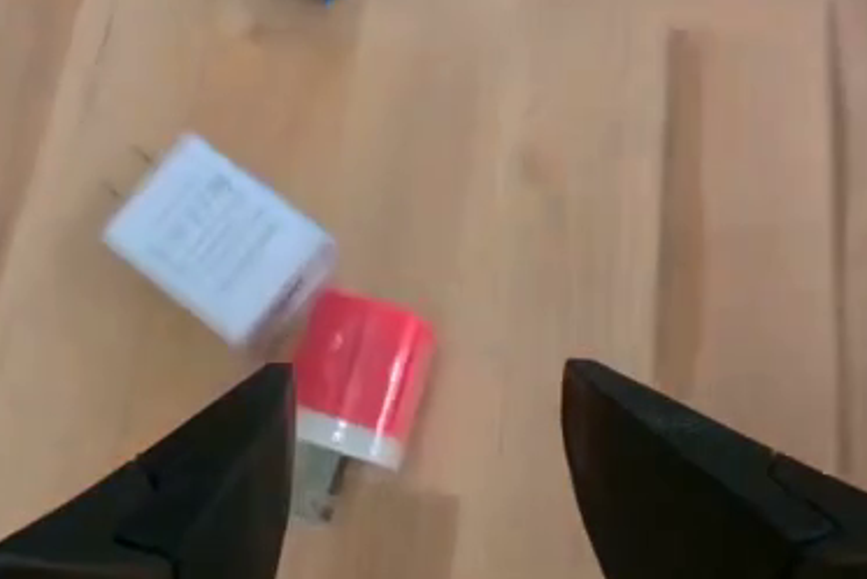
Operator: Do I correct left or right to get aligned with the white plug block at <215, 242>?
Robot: left
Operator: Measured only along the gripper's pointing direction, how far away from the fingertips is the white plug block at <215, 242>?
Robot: 7.8 centimeters
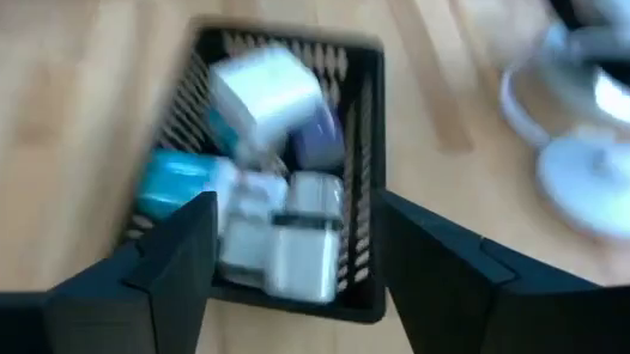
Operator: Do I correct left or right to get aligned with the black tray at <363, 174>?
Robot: right
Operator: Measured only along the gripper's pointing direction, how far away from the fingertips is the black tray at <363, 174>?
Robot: 7.6 centimeters
